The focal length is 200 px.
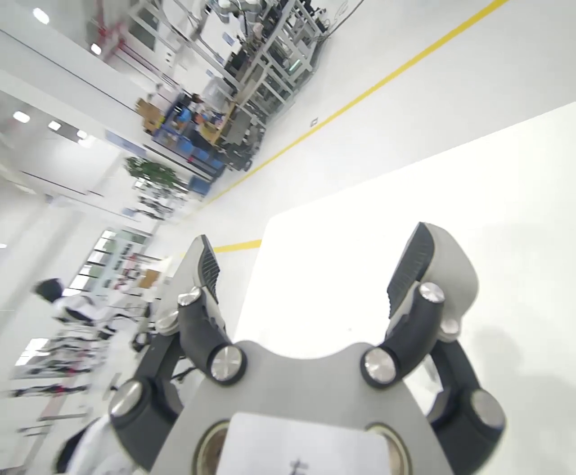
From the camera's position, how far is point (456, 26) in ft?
5.11

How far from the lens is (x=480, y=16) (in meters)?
1.43

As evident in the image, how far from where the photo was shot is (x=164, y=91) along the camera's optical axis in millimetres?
4242

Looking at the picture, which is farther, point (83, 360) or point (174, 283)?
point (83, 360)

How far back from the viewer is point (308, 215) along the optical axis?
711mm

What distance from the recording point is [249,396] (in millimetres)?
54

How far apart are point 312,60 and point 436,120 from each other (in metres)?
3.25

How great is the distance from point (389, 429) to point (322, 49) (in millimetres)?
4814

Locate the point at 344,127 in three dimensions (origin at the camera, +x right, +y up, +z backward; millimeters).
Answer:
(410, 985, -2086)

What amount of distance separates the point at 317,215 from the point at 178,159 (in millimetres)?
5229

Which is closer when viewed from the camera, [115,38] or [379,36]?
[379,36]

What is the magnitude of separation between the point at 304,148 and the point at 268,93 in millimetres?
2260

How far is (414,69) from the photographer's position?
1706 mm

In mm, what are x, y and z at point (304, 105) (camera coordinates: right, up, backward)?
(-5, 1824, -3129)

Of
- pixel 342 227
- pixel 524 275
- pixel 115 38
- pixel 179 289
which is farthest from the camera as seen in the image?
pixel 115 38

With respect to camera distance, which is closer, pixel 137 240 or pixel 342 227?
pixel 342 227

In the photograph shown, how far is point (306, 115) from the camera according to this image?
293.2 centimetres

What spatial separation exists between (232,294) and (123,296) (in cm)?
125.7

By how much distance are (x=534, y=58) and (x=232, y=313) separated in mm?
2915

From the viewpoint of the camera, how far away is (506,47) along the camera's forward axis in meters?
1.20

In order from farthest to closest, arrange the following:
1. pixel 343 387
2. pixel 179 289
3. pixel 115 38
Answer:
pixel 115 38, pixel 179 289, pixel 343 387

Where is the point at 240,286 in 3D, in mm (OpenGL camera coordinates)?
(-715, -713, -2225)

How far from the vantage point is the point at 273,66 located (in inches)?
137.07
